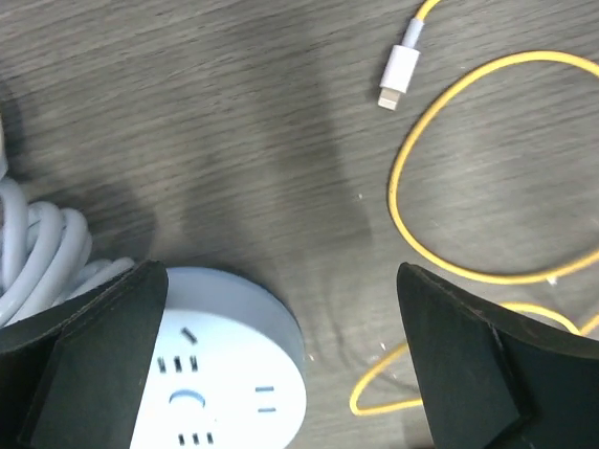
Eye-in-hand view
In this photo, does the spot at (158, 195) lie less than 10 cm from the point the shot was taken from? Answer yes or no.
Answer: no
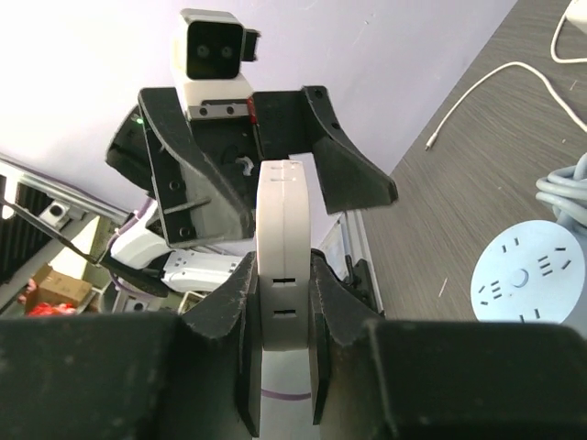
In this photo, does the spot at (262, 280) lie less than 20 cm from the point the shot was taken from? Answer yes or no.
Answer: yes
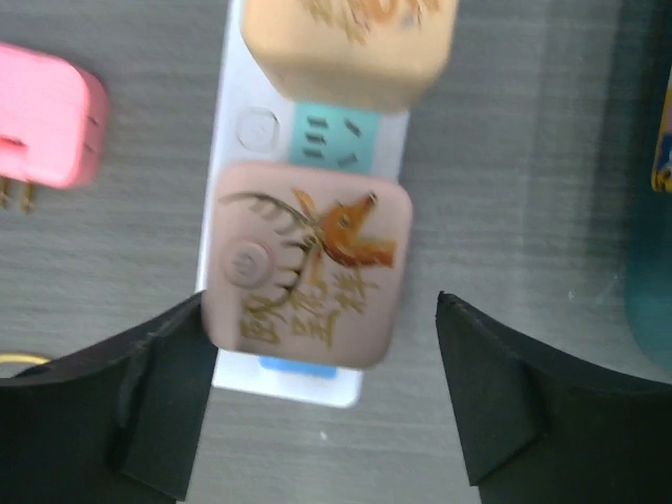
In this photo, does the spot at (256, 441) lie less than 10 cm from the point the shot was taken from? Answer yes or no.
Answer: no
